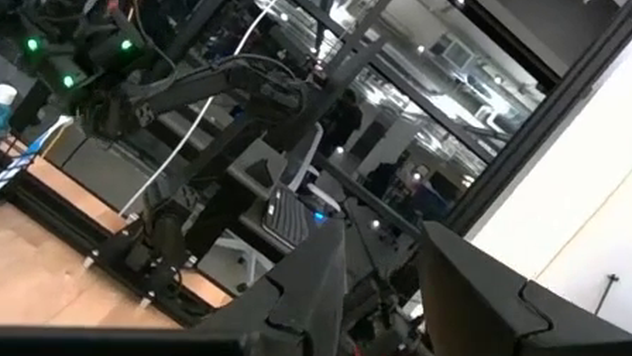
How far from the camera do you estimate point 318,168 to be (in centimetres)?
365.1

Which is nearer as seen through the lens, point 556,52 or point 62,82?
point 62,82

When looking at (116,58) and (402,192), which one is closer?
(116,58)

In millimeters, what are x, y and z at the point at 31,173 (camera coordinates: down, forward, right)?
(-9, 783, -476)

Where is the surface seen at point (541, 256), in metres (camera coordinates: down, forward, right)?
(0.543, 3.110, 1.564)

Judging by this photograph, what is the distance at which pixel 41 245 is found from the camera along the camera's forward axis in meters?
0.687

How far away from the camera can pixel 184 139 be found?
1.126 m

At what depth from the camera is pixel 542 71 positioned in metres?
3.333

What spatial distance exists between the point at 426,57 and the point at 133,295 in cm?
320.7

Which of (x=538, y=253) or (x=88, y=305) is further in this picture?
(x=538, y=253)

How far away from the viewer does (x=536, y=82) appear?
11.224 feet

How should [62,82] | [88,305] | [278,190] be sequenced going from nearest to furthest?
1. [62,82]
2. [88,305]
3. [278,190]

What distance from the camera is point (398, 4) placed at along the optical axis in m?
3.460

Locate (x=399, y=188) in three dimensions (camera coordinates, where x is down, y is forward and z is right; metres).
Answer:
(0.082, 3.645, 0.676)

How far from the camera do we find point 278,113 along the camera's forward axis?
70.3 cm

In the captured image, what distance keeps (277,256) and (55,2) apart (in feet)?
2.574

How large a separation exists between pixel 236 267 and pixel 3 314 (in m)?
2.561

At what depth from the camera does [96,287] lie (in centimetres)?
69.4

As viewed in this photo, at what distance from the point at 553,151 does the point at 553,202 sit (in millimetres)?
355

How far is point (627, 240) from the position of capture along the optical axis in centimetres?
292.8

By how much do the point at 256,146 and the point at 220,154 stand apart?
0.669m

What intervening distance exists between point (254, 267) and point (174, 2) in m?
1.998

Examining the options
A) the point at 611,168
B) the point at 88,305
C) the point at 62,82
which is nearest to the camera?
the point at 62,82
